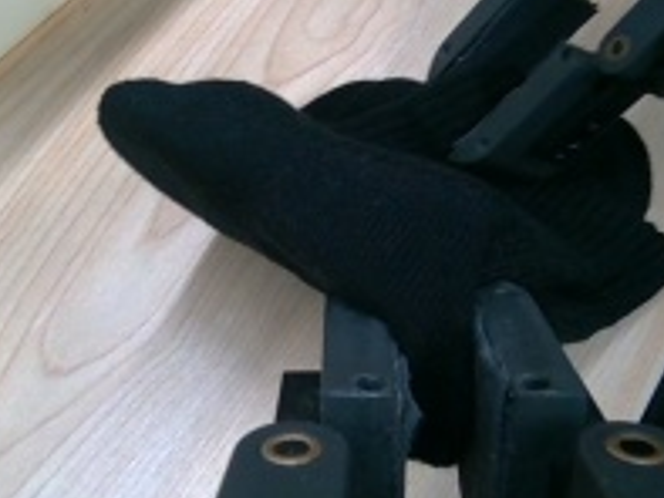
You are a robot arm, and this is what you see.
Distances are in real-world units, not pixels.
Straight-line distance, the spot at pixel <591, 95> to the spot at pixel <385, 38>: 3.2 inches.
Straight-line distance, the sock at <358, 206> to the spot at pixel <89, 371>: 4.5 inches.
Straight-line distance, the spot at pixel <530, 58> to the spot at pixel <173, 5>: 4.2 inches.
Straight-line distance, the spot at pixel <28, 99> to the spot at pixel <271, 72>: 2.7 inches.
